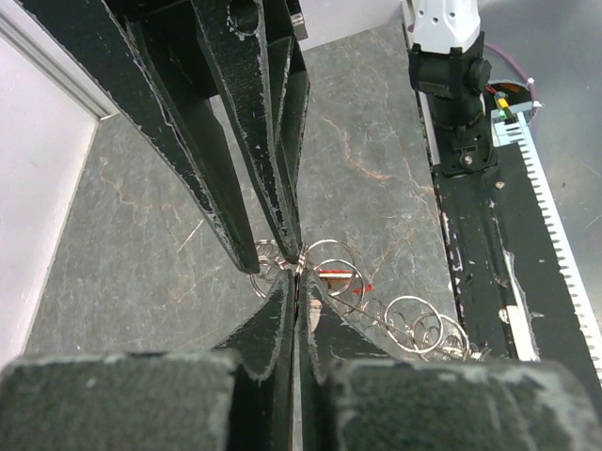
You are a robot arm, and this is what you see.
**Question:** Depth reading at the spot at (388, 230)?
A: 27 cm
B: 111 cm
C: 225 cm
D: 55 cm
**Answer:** D

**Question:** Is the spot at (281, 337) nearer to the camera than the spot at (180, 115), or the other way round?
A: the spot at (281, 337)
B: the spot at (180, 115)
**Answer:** A

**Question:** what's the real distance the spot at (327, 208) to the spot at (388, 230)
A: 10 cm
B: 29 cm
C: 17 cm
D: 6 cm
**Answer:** A

